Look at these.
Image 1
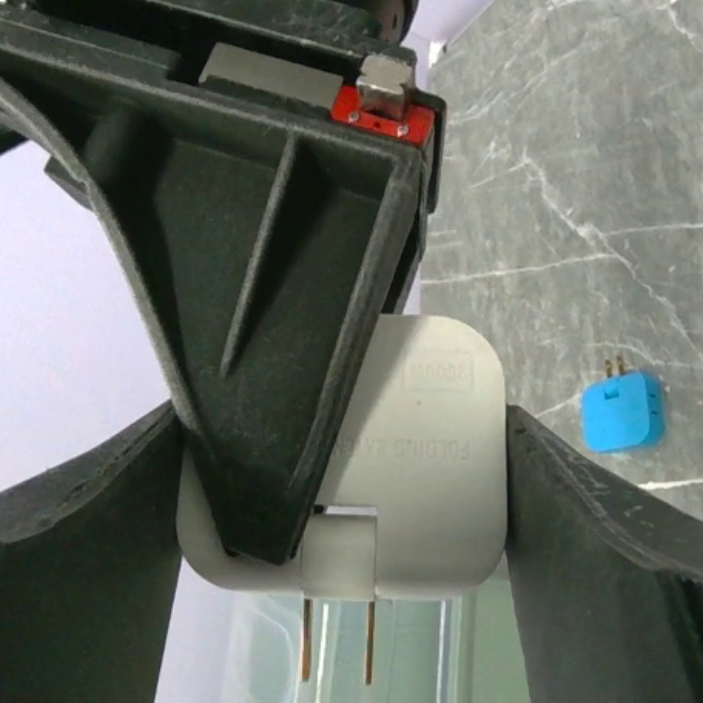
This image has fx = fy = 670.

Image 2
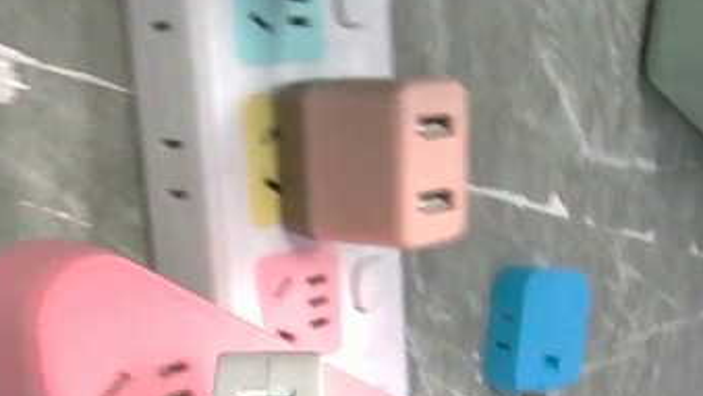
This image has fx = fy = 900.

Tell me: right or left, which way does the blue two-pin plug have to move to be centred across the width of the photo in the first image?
Left

